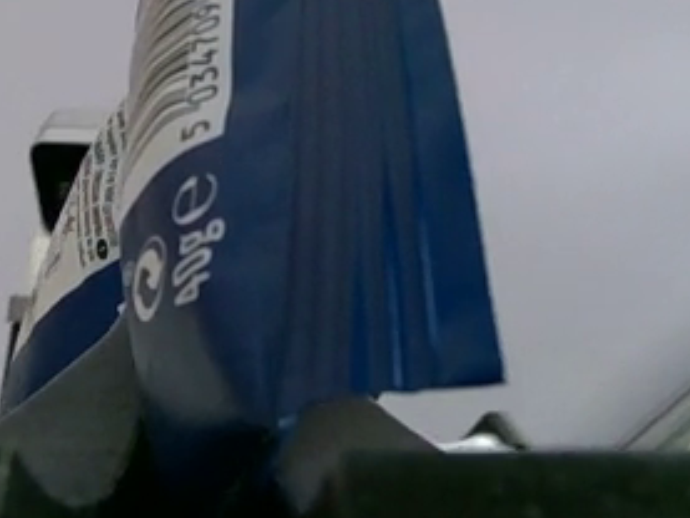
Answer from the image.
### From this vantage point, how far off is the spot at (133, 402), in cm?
The camera is 9.1 centimeters from the spot at (133, 402).

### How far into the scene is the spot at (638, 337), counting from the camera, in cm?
It's 90.3 centimeters away.

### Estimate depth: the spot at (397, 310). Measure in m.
Looks like 0.076 meters.

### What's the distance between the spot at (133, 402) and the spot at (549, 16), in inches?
I'd say 30.4 inches.

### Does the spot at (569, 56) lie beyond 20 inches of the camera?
yes

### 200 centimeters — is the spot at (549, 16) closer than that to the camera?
yes

